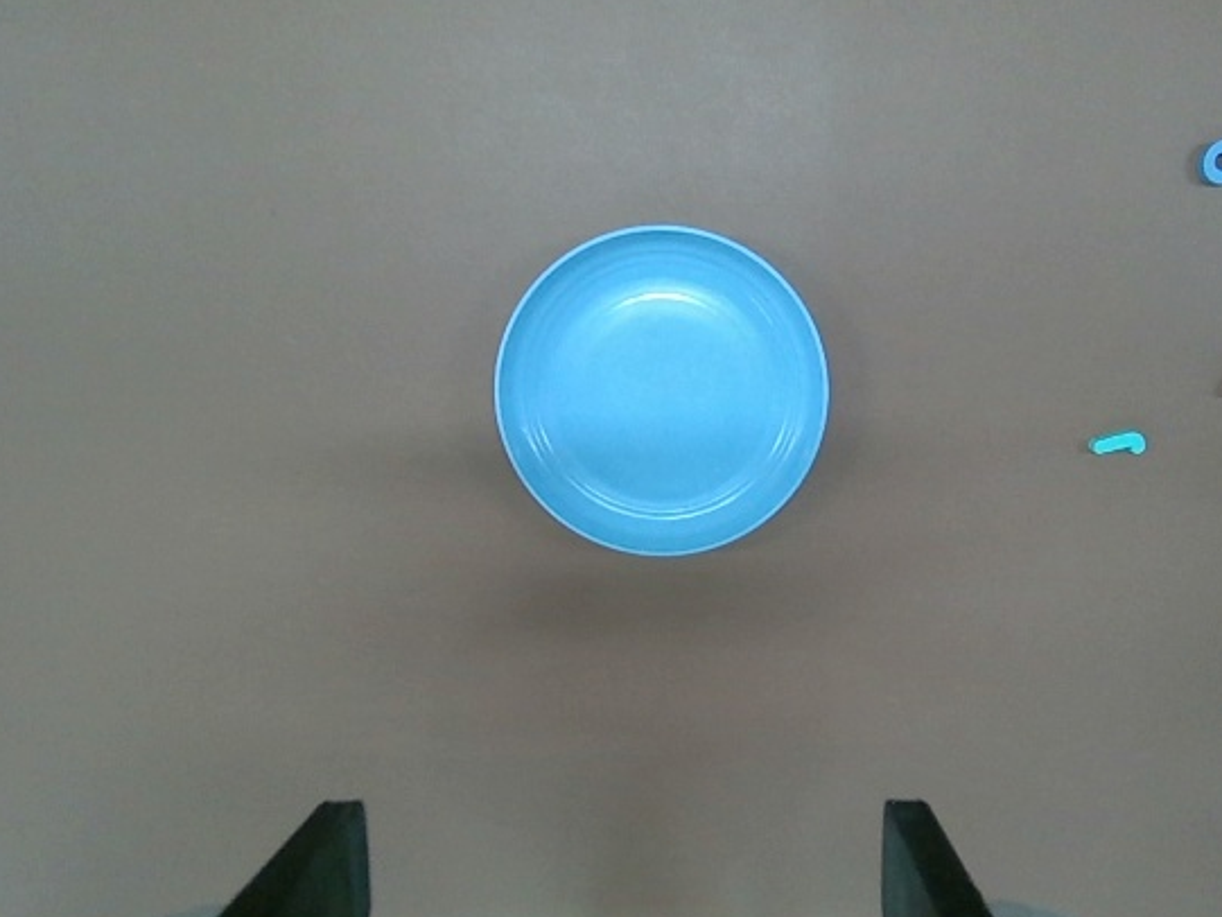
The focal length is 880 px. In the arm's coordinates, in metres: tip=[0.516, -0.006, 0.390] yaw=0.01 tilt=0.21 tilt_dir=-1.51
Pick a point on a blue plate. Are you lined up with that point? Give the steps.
Blue plate: pixel (662, 389)
Where the gripper would land: (657, 405)
Offset right in the image ≈ 0.004 m
Offset up in the image ≈ 0.009 m
Image right, in the arm's axes = (cos(yaw), sin(yaw)) = (cos(0.01), sin(0.01)) = (1.000, 0.010)
Image up, in the arm's axes = (-sin(yaw), cos(yaw)) = (-0.010, 1.000)
Move = offset right × image right + offset up × image up = 0.004 × (1.000, 0.010) + 0.009 × (-0.010, 1.000) = (0.004, 0.009) m
New position = tip + move = (0.516, -0.006) + (0.004, 0.009) = (0.520, 0.003) m
Length of the move = √(0.004² + 0.009²) = 0.010 m
Lined up (within 0.02 m)? 0.010 < 0.02, so yes
